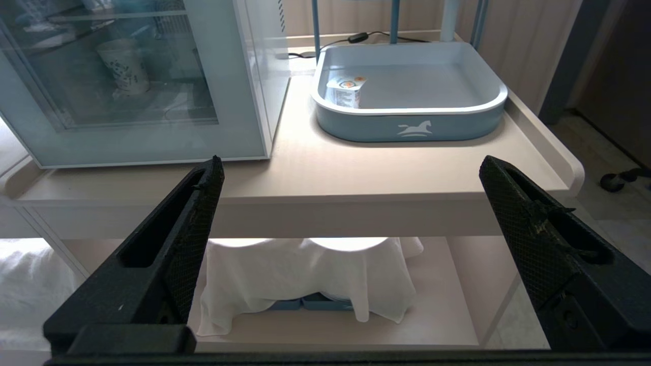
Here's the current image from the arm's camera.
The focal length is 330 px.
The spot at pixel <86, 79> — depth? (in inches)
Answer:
17.5 inches
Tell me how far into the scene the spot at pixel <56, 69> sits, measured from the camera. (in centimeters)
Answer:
43.8 centimeters
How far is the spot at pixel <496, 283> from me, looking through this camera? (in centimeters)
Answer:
67.8 centimeters
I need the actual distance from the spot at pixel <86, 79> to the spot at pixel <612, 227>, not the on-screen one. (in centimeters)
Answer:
200.2 centimeters
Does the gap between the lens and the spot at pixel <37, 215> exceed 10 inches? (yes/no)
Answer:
yes
